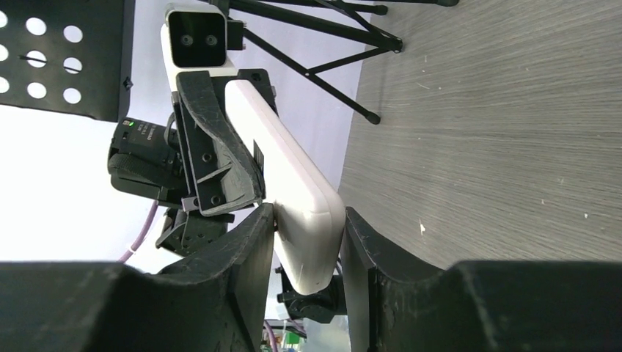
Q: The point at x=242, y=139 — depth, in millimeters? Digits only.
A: 183
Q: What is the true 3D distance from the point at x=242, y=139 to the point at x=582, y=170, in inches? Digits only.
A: 10
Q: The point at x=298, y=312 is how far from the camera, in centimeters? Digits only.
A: 45
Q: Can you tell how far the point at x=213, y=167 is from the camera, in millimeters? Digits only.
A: 220
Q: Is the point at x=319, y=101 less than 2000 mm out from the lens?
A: yes
